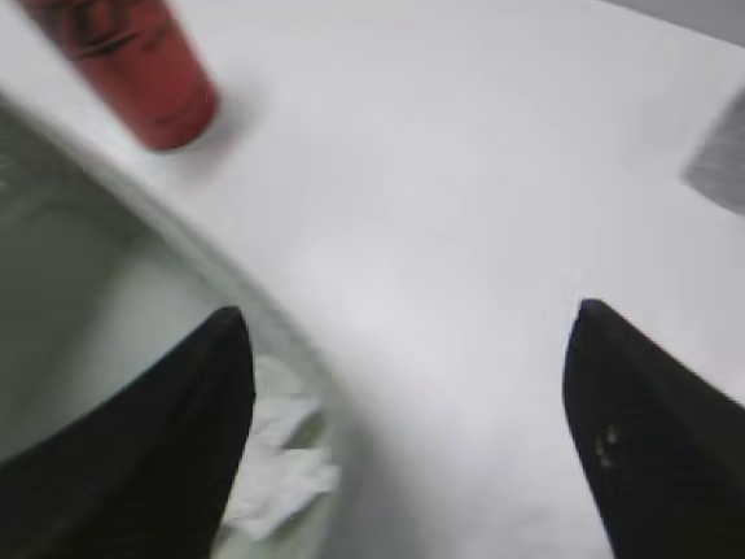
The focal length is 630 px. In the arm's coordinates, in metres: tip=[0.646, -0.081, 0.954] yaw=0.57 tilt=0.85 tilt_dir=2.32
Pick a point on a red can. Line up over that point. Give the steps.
Red can: at (125, 40)
Where the gripper would land: (483, 436)
Offset right in the image ≈ -0.127 m
Offset up in the image ≈ 0.146 m
Image right, in the arm's axes = (cos(yaw), sin(yaw)) = (cos(0.57), sin(0.57)) = (0.842, 0.540)
Image up, in the arm's axes = (-sin(yaw), cos(yaw)) = (-0.540, 0.842)
Move = offset right * image right + offset up * image up = -0.127 * (0.842, 0.540) + 0.146 * (-0.540, 0.842) = (-0.186, 0.054) m
Goal = tip + move = (0.646, -0.081) + (-0.186, 0.054) = (0.460, -0.027) m
Length of the move = sqrt((-0.186)^2 + 0.054^2) = 0.194 m
Lined up before moving (within 0.02 m)? 0.194 >= 0.02, so no
